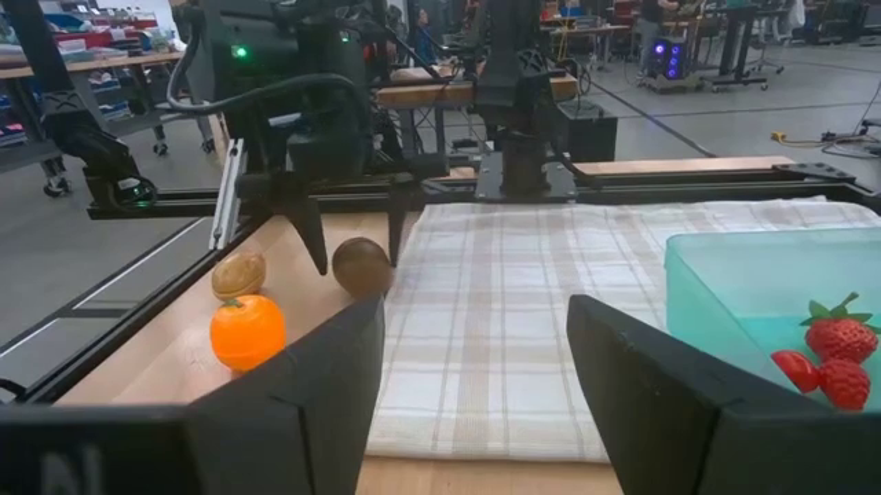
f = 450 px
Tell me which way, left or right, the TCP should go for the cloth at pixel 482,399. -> right
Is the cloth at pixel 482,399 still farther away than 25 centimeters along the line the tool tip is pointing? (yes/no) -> no
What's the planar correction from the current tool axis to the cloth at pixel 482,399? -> right 1.7 centimeters / down 13.7 centimeters
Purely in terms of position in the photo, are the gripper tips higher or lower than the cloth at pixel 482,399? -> higher
